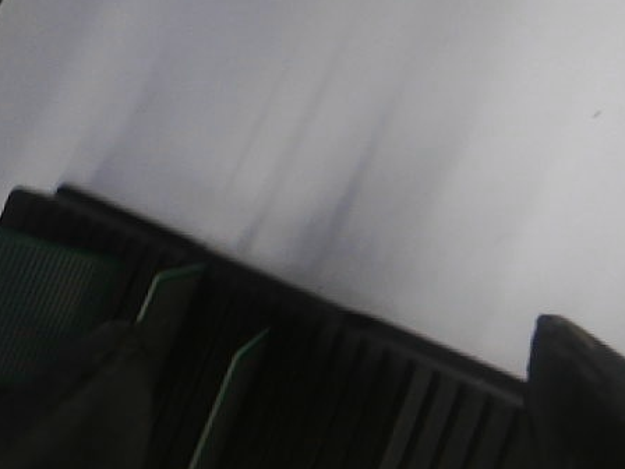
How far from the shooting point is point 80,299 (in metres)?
0.288

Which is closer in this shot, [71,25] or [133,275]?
[133,275]

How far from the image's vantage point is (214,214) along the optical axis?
0.326 m

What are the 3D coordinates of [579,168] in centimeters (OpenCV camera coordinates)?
(10.8, -2.7, 27.4)

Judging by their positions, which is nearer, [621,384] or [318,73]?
[621,384]

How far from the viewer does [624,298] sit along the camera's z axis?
0.256 metres

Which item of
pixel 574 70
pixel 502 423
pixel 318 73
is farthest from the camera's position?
pixel 318 73

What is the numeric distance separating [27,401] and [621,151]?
0.815 feet

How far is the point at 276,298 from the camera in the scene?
0.890ft

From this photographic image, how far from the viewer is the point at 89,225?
30.8 cm

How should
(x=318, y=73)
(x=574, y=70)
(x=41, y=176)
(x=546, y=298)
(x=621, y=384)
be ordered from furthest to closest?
(x=41, y=176) → (x=318, y=73) → (x=574, y=70) → (x=546, y=298) → (x=621, y=384)

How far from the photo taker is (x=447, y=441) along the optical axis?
233 millimetres

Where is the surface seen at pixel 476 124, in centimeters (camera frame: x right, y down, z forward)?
(7.1, -4.7, 29.4)

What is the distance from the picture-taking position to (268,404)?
0.260 metres

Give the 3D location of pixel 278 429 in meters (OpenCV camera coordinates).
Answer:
(-0.013, 0.072, 0.257)

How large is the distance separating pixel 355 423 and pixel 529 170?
0.124 meters

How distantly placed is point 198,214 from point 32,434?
25.3 centimetres

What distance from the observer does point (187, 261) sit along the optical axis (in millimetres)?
293

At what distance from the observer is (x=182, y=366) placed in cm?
27.7

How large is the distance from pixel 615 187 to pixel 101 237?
0.710ft

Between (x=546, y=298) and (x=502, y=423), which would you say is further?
(x=546, y=298)

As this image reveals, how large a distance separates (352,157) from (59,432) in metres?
0.239

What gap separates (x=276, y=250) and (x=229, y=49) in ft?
0.370
